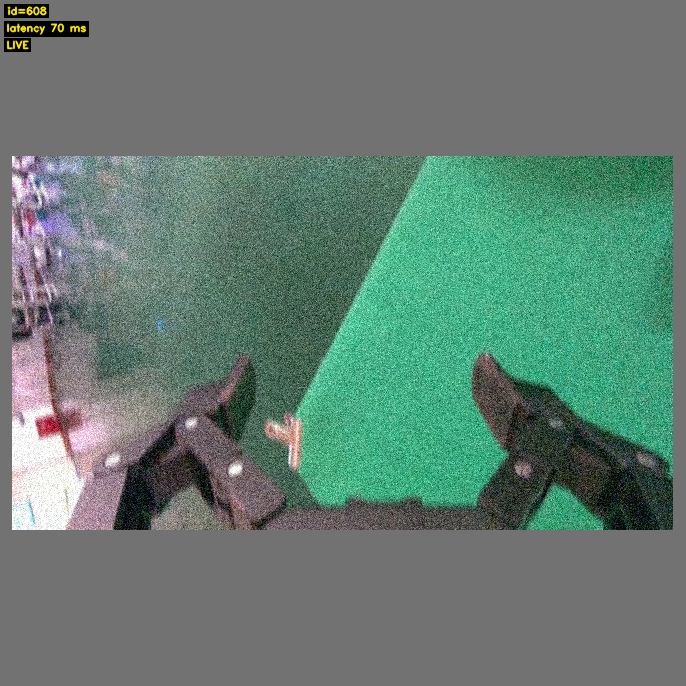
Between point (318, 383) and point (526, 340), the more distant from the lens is point (318, 383).
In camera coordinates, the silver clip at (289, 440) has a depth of 47.4cm.
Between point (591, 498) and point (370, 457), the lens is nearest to point (591, 498).
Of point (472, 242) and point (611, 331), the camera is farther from point (472, 242).
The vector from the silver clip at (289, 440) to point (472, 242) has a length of 34.8cm.
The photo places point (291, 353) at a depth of 45.3cm.
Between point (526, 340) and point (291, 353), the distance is 28.9cm.
